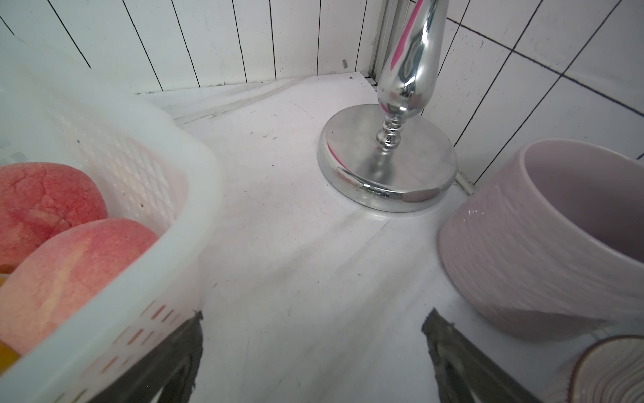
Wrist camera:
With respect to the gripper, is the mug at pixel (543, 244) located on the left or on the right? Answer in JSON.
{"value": "right"}
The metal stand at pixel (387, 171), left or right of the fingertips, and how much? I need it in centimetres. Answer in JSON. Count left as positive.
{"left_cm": -7.3}
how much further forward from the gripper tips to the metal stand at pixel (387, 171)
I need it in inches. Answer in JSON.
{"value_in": 5.9}
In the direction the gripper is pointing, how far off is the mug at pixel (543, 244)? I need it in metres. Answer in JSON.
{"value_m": 0.031}
